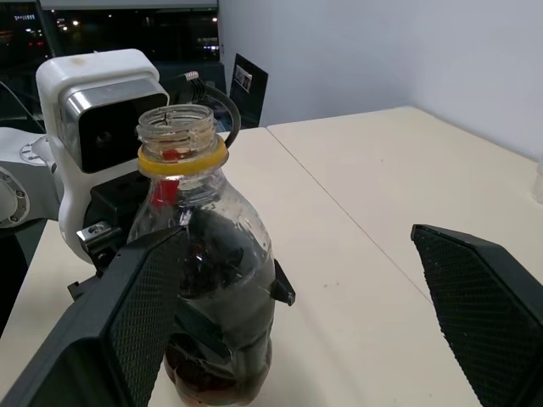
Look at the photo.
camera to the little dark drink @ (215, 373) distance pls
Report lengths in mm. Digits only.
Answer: 159
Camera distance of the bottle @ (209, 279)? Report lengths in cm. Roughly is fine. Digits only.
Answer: 12
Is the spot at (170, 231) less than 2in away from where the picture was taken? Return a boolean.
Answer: false
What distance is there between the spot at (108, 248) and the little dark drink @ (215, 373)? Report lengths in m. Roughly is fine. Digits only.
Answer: 0.08
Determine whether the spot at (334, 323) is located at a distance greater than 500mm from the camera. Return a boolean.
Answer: false
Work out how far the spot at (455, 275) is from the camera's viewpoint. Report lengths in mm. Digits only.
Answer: 82
